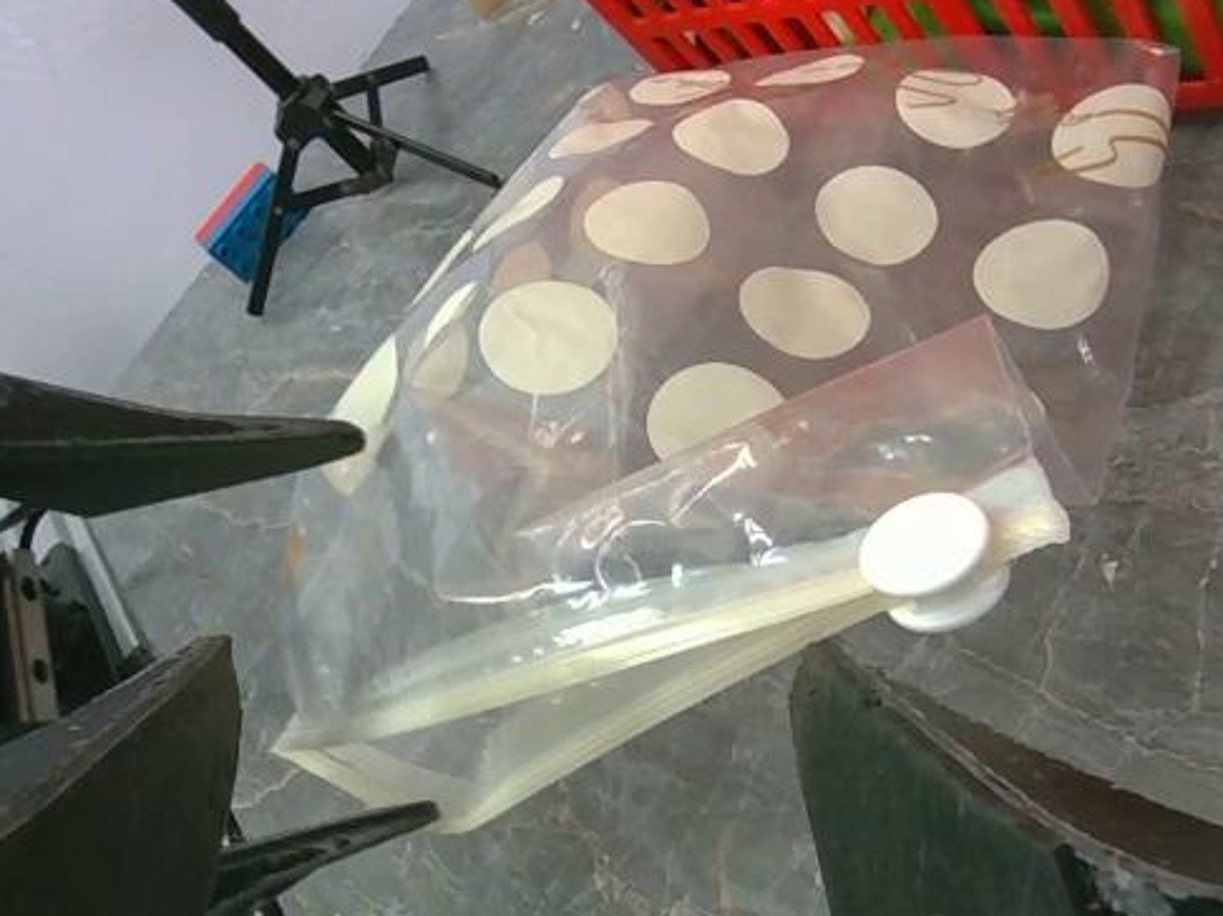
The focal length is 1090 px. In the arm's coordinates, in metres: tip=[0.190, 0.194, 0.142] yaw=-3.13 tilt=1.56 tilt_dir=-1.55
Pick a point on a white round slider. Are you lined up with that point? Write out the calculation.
White round slider: at (932, 557)
Where the gripper would land if lowered vertically: (564, 689)
Gap right in the picture ~ 0.054 m
Gap up in the picture ~ -0.003 m
Picture right, in the arm's axes = (cos(yaw), sin(yaw)) = (cos(-3.13), sin(-3.13)) = (-1.000, -0.012)
Picture up, in the arm's axes = (-sin(yaw), cos(yaw)) = (0.012, -1.000)
Move = gap right * picture right + gap up * picture up = 0.054 * (-1.000, -0.012) + (-0.003) * (0.012, -1.000) = (-0.054, 0.002) m
New position = tip + move = (0.190, 0.194) + (-0.054, 0.002) = (0.136, 0.196) m
Distance to move = sqrt((-0.054)**2 + 0.002**2) = 0.054 m
Lined up (within 0.02 m)? 0.054 >= 0.02, so no
